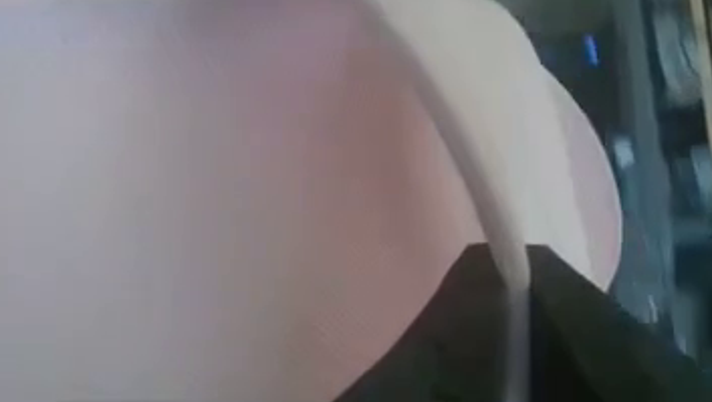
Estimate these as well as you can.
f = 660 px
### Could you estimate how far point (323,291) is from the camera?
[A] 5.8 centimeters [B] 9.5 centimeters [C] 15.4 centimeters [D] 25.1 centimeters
[C] 15.4 centimeters

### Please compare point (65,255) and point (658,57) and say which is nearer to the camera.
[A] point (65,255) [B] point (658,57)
[A] point (65,255)

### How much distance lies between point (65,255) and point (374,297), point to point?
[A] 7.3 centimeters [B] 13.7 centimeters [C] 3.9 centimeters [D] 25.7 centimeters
[A] 7.3 centimeters

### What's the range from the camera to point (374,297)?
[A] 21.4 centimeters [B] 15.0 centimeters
[B] 15.0 centimeters

